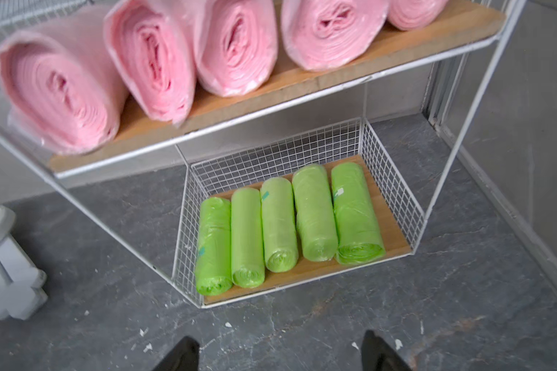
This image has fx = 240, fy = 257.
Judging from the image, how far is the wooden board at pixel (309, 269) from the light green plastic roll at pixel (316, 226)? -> The estimated distance from the light green plastic roll at pixel (316, 226) to the wooden board at pixel (309, 269) is 6.2 centimetres.
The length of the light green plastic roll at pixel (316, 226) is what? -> Based on the photo, the length of the light green plastic roll at pixel (316, 226) is estimated at 13.7 centimetres.
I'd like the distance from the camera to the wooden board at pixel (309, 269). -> The wooden board at pixel (309, 269) is at a depth of 33.3 centimetres.
